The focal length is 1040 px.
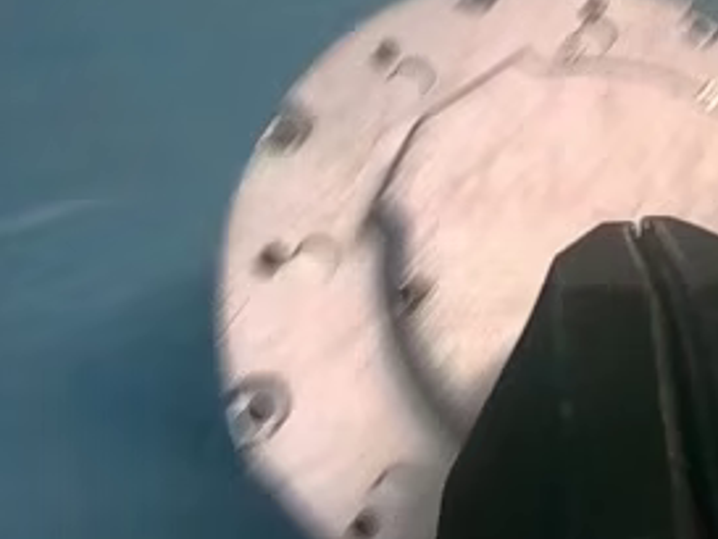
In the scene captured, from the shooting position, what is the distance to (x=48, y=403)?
154 mm

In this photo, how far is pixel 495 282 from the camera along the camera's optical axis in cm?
11.0

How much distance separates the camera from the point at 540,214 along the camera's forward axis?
0.116 meters

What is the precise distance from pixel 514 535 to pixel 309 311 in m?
0.059

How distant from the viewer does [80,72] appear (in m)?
0.201

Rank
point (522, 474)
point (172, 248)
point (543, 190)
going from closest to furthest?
point (522, 474) → point (543, 190) → point (172, 248)

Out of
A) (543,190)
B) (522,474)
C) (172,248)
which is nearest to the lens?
(522,474)

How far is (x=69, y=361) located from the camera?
0.522 ft

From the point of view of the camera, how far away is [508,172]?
0.387 feet

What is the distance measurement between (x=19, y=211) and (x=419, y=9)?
0.081 meters

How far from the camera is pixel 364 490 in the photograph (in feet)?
0.354

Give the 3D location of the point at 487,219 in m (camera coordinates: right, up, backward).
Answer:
(0.015, 0.005, -0.114)

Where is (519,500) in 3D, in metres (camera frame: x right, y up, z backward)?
(0.010, -0.014, -0.063)

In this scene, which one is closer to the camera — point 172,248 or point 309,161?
point 309,161

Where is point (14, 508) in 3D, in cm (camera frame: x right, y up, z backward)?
(-4.3, -3.0, -14.4)

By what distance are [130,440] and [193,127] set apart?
0.066 metres

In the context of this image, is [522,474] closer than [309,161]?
Yes

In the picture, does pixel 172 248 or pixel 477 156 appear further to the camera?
pixel 172 248

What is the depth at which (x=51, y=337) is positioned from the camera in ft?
0.531

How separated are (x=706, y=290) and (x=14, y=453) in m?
0.105

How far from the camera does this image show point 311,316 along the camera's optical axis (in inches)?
4.65

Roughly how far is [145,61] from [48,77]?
0.018 m

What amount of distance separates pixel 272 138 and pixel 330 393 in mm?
33
